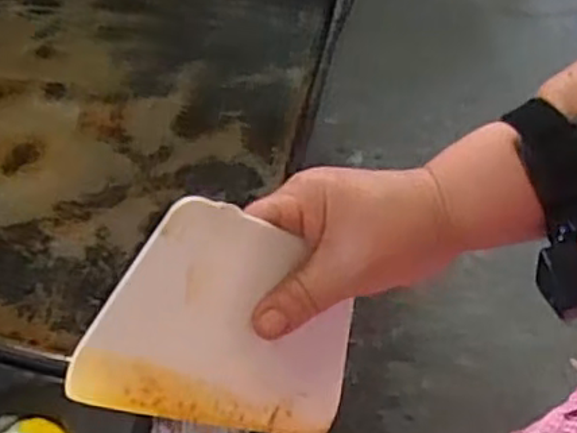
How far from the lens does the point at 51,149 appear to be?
62.7cm

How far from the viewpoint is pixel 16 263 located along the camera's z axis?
0.59 meters

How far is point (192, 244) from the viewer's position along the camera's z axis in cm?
35.9

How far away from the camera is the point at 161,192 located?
61.3 centimetres

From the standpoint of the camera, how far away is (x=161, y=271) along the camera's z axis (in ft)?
1.15

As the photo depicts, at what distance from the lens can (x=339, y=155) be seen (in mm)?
1641

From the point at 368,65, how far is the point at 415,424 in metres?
0.82

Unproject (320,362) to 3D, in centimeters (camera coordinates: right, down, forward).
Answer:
(1.6, 7.5, 42.0)

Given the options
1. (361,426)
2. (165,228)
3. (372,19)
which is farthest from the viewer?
(372,19)

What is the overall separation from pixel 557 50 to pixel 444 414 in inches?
33.49

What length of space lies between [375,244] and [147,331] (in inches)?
4.25

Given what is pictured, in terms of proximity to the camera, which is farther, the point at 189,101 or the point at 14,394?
the point at 189,101

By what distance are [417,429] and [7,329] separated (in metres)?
0.87

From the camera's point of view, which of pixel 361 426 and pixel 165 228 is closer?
pixel 165 228

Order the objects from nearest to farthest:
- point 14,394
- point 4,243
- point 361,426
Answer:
1. point 14,394
2. point 4,243
3. point 361,426

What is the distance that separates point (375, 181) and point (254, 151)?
0.799ft

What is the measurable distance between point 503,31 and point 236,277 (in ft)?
4.89

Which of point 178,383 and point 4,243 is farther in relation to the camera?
point 4,243

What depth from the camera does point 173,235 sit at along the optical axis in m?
0.35

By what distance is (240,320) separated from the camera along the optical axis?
0.39 metres

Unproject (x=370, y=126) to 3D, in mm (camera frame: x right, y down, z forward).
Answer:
(171, -190, 1701)

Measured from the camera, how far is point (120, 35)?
26.68 inches

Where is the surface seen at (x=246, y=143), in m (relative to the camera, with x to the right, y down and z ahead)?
(-0.032, -0.055, 0.619)
